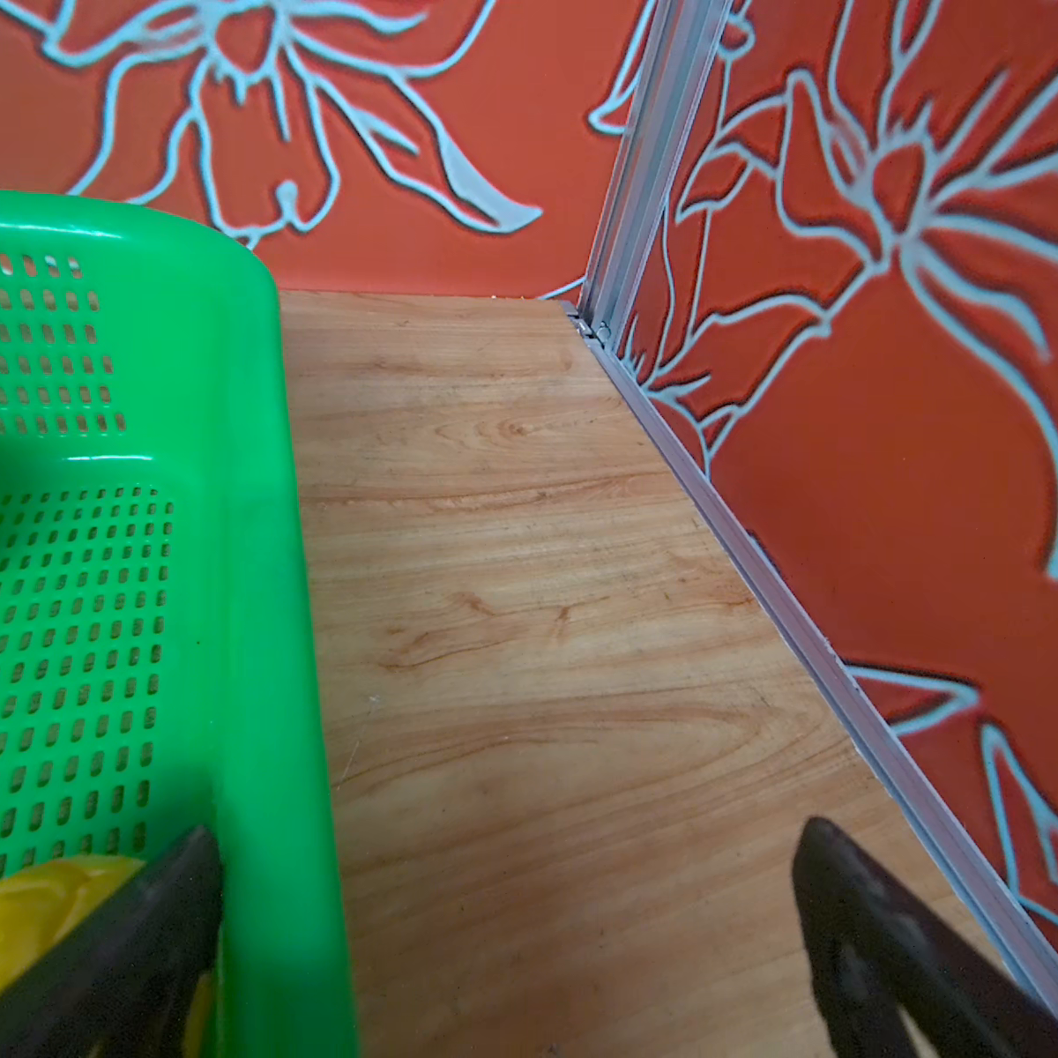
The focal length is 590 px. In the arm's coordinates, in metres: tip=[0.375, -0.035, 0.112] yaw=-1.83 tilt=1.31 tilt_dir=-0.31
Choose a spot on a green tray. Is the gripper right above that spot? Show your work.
Green tray: at (84, 707)
Spot straight below the gripper: (447, 1004)
Error right in the image ~ -0.124 m
Error up in the image ~ 0.065 m
Image right, in the arm's axes = (cos(yaw), sin(yaw)) = (cos(-1.83), sin(-1.83)) = (-0.256, -0.967)
Image up, in the arm's axes = (-sin(yaw), cos(yaw)) = (0.967, -0.256)
Move = error right * image right + error up * image up = -0.124 * (-0.256, -0.967) + 0.065 * (0.967, -0.256) = (0.095, 0.103) m
Target = tip + move = (0.375, -0.035) + (0.095, 0.103) = (0.470, 0.068) m
Length of the move = sqrt(0.095**2 + 0.103**2) = 0.140 m
Lined up (within 0.02 m)? 0.140 >= 0.02, so no
